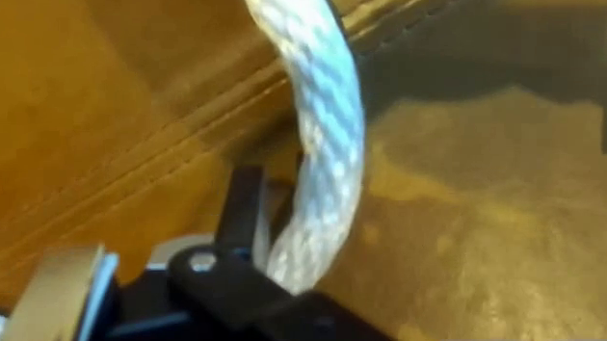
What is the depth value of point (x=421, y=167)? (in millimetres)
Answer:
It's about 189 mm away.
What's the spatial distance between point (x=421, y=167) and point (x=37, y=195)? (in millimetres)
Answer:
Best guess: 108 mm.
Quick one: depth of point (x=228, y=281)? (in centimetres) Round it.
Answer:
Roughly 11 cm from the viewpoint.
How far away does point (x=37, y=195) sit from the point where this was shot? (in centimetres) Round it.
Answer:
Looks like 20 cm.
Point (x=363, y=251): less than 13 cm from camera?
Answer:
nope
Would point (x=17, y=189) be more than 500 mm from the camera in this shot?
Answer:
nope
